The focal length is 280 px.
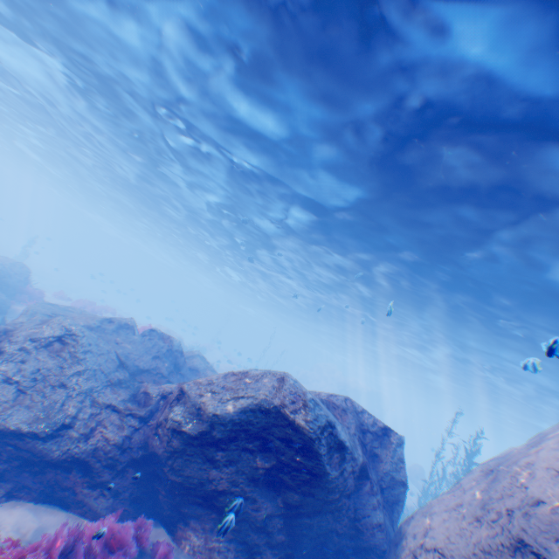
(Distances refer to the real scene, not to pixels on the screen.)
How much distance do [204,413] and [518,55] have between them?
9711 millimetres

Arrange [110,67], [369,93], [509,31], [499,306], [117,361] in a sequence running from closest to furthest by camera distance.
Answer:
[509,31]
[369,93]
[117,361]
[110,67]
[499,306]

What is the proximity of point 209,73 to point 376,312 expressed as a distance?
19292mm

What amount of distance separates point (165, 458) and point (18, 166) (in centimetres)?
6718

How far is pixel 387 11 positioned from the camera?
19.0 ft

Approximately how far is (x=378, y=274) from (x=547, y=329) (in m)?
7.91

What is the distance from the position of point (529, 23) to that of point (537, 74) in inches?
38.7

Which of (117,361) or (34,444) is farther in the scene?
(117,361)

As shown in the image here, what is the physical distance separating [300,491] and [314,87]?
10.3 m

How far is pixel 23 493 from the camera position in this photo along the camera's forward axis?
6188 millimetres

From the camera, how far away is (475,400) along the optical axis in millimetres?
32594

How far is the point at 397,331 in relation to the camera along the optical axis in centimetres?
2436

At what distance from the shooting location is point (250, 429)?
6059 millimetres

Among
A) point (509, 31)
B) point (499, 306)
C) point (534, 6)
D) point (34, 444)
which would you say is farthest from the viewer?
point (499, 306)

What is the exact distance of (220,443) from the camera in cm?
604

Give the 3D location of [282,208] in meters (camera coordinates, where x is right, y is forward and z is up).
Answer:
(0.17, 15.36, 3.91)

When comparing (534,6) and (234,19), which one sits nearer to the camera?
(534,6)

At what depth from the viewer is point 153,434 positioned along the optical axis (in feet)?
22.5

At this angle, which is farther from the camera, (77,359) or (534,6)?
(77,359)

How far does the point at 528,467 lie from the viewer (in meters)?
5.65

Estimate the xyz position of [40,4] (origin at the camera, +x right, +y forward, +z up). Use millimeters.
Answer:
(-9228, 10797, 10611)

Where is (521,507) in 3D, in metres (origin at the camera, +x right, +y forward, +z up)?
(4.35, 5.01, -4.10)

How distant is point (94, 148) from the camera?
863 inches
